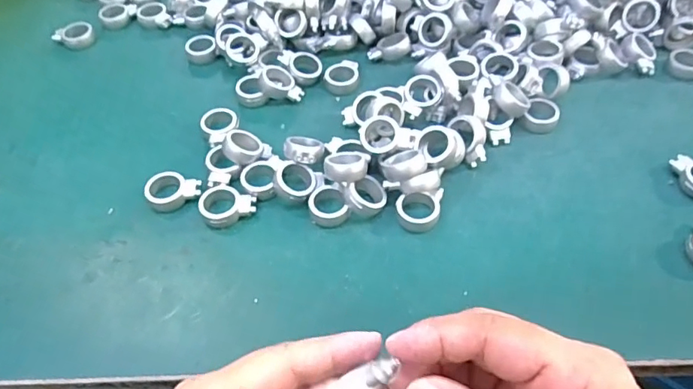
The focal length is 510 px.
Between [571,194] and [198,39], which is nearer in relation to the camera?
[571,194]

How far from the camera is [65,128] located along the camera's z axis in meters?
0.376

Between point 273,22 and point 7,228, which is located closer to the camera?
point 7,228

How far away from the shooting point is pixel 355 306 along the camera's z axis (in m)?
0.277

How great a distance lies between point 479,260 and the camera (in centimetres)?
29.3

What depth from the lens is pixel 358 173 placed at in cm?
30.6

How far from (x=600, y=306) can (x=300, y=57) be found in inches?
10.38

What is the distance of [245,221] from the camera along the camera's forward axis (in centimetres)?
31.7

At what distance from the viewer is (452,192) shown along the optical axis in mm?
324

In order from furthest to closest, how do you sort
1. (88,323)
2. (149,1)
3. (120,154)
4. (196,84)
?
(149,1), (196,84), (120,154), (88,323)

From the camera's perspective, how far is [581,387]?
0.170m

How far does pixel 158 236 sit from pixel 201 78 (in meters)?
0.153

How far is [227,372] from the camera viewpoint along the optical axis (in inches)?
7.70

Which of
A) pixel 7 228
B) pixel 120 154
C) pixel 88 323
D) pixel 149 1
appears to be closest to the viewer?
pixel 88 323

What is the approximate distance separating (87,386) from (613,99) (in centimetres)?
38.2

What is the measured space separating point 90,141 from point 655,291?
0.372m

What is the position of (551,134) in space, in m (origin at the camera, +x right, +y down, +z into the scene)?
(0.140, -0.041, 0.351)

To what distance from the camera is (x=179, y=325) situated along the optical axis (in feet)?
0.904

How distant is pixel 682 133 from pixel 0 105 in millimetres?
494

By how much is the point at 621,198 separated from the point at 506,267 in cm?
9.0

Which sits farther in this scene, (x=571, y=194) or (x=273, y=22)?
(x=273, y=22)

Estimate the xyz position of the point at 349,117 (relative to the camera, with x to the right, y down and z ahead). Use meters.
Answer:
(0.002, -0.054, 0.360)

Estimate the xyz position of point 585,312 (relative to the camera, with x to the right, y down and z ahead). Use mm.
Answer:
(126, 62, 269)
